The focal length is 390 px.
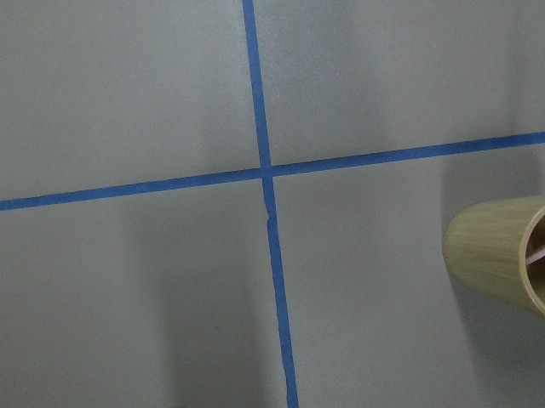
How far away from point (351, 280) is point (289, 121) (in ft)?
0.518

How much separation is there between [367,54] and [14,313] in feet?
1.371

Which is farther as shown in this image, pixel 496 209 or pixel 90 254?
pixel 90 254

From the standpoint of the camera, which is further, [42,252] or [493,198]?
[42,252]

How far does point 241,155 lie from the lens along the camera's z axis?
0.370m

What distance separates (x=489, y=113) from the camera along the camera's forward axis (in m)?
0.357

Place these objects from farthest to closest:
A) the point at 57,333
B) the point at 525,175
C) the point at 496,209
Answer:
the point at 57,333, the point at 525,175, the point at 496,209

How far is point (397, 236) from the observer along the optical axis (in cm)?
35.9

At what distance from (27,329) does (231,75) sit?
12.33 inches

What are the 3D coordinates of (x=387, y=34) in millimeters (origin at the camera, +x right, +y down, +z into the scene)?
(106, -157, 365)

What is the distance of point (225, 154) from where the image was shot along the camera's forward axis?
1.218 feet

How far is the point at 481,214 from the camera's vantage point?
0.995 feet

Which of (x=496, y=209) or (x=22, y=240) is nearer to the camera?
(x=496, y=209)

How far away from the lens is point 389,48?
1.196 feet

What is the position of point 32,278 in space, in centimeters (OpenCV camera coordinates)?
(-23.2, 7.3, 37.9)

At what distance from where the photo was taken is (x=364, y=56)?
36.6 cm

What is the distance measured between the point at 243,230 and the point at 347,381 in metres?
0.167

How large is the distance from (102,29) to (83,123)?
94 mm

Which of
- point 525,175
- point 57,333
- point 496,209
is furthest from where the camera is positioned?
point 57,333

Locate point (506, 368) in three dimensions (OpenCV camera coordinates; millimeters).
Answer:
(207, 148, 350)

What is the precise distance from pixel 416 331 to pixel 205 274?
0.654 feet

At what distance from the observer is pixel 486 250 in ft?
0.888

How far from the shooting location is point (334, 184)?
364 millimetres
